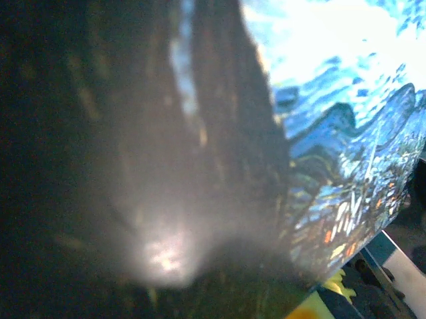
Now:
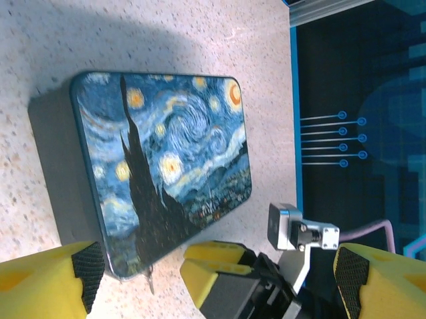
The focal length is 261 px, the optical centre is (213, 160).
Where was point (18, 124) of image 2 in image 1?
out of view
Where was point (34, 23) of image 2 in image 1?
out of view
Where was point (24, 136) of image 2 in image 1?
out of view
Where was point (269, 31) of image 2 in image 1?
out of view
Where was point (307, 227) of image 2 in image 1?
moved
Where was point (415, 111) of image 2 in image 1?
out of view
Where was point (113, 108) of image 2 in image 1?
out of view
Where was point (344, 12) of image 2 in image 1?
out of view
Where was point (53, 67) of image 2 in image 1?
out of view
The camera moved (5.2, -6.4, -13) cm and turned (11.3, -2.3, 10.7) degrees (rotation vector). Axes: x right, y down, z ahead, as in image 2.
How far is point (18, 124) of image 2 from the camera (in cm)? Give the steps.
In image 1: out of view, so can't triangulate
Depth ~ 17.9 cm
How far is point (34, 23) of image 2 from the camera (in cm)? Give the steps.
In image 1: out of view, so can't triangulate
Depth ~ 18.8 cm
